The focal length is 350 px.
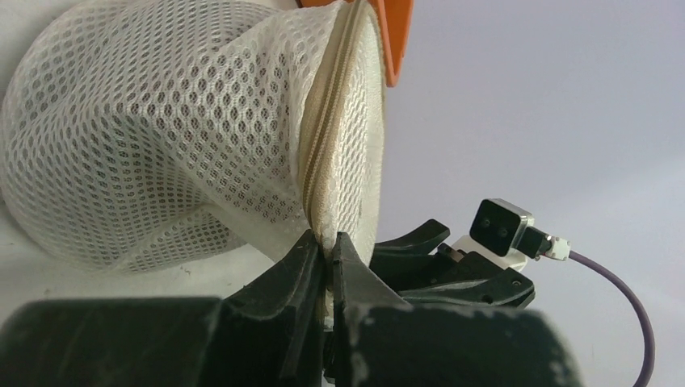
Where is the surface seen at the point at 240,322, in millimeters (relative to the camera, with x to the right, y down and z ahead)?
(-12, 14, 40)

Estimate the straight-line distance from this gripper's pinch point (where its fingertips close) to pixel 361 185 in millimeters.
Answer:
29

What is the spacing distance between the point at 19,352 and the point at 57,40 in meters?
0.18

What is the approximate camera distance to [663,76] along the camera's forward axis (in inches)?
25.76

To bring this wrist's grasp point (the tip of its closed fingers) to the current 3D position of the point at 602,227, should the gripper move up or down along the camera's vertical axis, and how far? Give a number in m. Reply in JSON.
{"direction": "down", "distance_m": 0.040}

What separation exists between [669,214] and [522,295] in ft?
2.04

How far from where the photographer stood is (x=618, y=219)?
65.7 centimetres

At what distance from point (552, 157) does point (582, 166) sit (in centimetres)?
5.7

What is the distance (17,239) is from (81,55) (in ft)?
0.29

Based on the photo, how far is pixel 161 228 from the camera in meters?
0.17

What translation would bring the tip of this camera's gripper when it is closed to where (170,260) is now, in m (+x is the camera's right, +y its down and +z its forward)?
(-0.092, 0.019, 0.049)

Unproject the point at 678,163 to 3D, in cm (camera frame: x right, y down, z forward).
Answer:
(62.6, -6.5, 64.1)

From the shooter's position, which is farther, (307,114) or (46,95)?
(46,95)

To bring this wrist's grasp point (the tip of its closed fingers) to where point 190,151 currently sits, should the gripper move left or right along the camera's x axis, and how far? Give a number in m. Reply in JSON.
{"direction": "left", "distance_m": 0.053}

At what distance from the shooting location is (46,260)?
0.566 feet

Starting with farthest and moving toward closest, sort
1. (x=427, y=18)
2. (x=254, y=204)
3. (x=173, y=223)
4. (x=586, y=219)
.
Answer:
1. (x=427, y=18)
2. (x=586, y=219)
3. (x=173, y=223)
4. (x=254, y=204)

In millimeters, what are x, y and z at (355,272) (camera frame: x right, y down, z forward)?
(4, 20, 95)

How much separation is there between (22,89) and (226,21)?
93 mm

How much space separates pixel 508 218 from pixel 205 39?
0.27 metres

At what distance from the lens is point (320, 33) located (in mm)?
136

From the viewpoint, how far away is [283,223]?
0.475 ft

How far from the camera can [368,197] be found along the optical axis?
172 millimetres

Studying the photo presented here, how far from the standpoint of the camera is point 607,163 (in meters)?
0.67

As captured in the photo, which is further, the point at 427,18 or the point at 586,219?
the point at 427,18

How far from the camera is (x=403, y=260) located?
0.28 metres

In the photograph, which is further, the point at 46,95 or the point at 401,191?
the point at 401,191

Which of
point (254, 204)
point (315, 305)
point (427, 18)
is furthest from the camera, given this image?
point (427, 18)
